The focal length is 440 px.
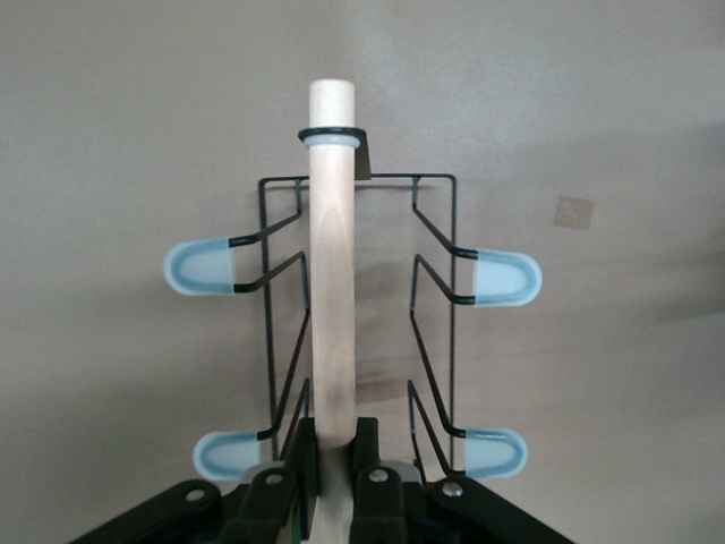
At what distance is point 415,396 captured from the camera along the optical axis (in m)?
0.359

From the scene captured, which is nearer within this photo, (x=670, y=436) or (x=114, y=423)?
(x=114, y=423)

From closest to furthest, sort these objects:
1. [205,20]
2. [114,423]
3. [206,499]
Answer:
[206,499] < [205,20] < [114,423]

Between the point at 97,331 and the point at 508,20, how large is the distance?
0.384 m

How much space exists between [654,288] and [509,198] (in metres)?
0.146

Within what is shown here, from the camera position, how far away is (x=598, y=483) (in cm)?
38.9

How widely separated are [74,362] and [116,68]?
0.221 m

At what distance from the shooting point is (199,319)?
339mm

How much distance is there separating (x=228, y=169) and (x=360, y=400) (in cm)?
20.8

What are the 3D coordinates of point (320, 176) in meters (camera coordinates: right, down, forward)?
(-0.013, -0.029, 0.127)

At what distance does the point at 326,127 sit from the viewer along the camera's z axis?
0.122 metres

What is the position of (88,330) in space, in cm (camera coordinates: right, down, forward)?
(-21.3, 4.1, 33.5)

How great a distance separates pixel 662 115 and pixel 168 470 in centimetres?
48.4

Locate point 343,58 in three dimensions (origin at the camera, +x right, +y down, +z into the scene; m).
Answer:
(-0.016, -0.156, 0.311)

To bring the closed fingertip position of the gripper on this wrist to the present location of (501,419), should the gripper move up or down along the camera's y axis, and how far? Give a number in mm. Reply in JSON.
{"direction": "down", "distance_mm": 59}

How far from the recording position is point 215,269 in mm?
151

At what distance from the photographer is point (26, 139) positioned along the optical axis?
1.011 ft

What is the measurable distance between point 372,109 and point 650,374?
0.320m

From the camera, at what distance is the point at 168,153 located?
31.6cm

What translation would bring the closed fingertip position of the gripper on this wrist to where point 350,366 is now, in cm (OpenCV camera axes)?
(0.5, -3.4, -2.6)

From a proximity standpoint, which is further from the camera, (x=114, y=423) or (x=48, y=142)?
(x=114, y=423)

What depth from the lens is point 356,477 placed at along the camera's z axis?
12.1 cm

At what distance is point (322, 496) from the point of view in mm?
143

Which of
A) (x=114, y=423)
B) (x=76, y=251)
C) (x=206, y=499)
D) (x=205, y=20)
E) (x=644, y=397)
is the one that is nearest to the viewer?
(x=206, y=499)

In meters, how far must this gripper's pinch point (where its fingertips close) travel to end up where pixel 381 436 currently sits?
0.216

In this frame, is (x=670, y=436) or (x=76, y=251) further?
(x=670, y=436)

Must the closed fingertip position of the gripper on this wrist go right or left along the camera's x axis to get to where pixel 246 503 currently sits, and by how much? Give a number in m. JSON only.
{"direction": "left", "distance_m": 0.018}
